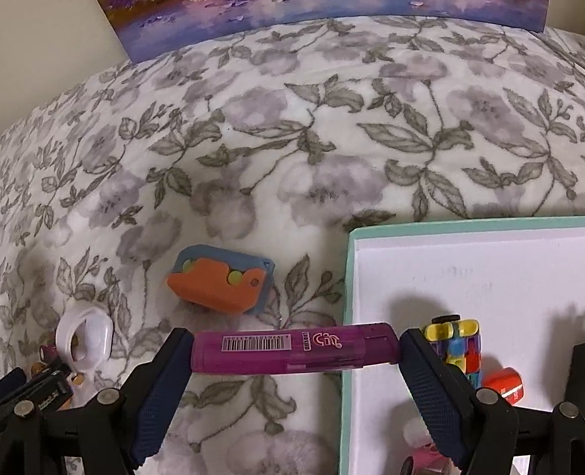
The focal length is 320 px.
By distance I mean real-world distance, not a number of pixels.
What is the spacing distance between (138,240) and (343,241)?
17.3cm

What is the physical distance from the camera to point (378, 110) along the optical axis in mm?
244

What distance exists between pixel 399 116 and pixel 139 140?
260mm

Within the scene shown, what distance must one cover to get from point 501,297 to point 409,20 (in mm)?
317

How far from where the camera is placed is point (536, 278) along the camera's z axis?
0.545 ft

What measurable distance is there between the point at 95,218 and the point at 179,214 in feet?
0.360

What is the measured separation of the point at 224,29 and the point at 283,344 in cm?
39.2

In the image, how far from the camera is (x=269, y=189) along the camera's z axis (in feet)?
0.777

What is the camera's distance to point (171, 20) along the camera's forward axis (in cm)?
32.5

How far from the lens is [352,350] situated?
108mm

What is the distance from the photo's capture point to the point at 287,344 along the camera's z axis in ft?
0.361

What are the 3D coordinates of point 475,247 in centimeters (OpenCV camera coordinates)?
(12.1, 0.6, 18.5)

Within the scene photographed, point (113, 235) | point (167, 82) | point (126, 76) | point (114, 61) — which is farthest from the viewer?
point (114, 61)

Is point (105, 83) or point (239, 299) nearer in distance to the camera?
point (239, 299)

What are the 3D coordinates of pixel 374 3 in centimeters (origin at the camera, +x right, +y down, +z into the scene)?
(9.5, -27.6, 28.8)

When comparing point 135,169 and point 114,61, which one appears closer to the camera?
point 135,169

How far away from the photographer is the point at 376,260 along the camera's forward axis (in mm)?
198

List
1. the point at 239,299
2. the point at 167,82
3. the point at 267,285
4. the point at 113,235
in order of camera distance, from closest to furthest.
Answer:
the point at 239,299 < the point at 267,285 < the point at 113,235 < the point at 167,82

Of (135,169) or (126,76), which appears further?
(126,76)

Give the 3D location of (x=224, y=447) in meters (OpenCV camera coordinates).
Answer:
(-0.046, 0.140, 0.174)

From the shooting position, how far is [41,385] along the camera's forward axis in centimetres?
13.9

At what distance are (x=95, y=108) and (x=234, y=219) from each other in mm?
321

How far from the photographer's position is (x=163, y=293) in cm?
22.7
